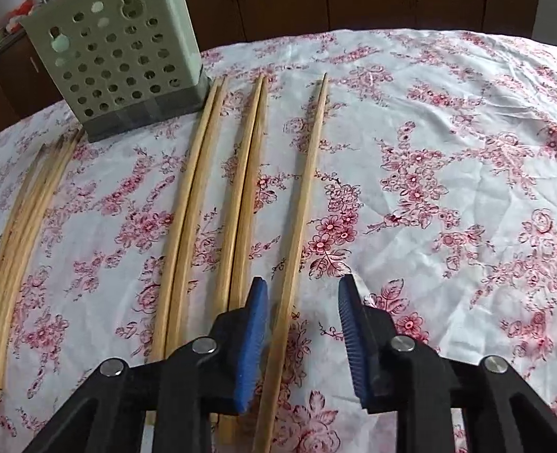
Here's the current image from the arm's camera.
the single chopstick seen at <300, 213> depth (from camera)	6.5 inches
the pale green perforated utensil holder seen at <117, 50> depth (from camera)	7.5 inches
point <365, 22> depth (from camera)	45.1 inches
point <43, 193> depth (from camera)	8.7 inches
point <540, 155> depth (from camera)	6.3 inches
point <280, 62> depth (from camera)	11.0 inches
